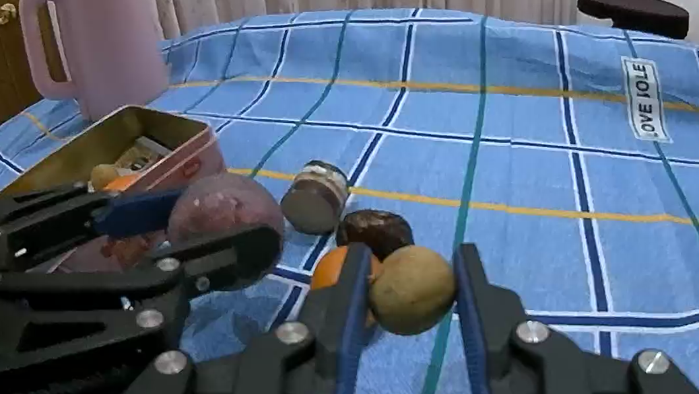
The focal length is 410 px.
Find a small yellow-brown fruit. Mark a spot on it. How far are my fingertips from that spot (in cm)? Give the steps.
Where the fingertips would meet: pixel (411, 266), depth ≈ 12.9 cm
Small yellow-brown fruit: pixel (411, 295), depth ≈ 10.4 cm
Ahead = object depth - fingertip depth = 10.4 - 12.9 = -2.5 cm
Right of the fingertips ≈ 0.0 cm
Down from the fingertips ≈ 0.1 cm
Distance = sqrt(ahead^2 + right^2 + down^2) = sqrt((-2.5)^2 + 0.0^2 + 0.1^2) = 2.5 cm
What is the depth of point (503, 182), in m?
0.265
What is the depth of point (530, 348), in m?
0.072
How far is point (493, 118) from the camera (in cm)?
33.8
